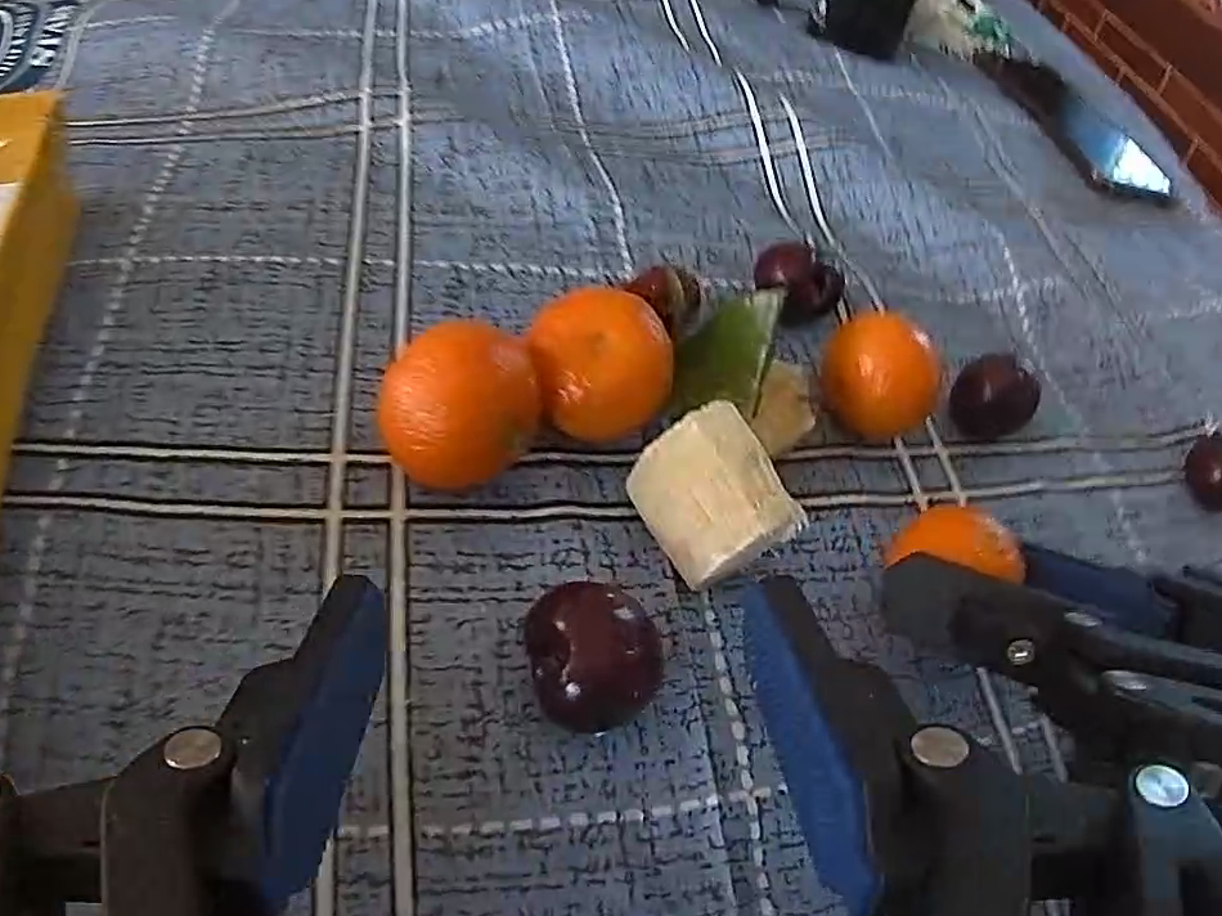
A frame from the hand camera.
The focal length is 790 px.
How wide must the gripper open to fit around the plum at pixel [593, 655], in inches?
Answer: 1.0 in
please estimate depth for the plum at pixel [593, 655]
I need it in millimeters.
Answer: 139 mm
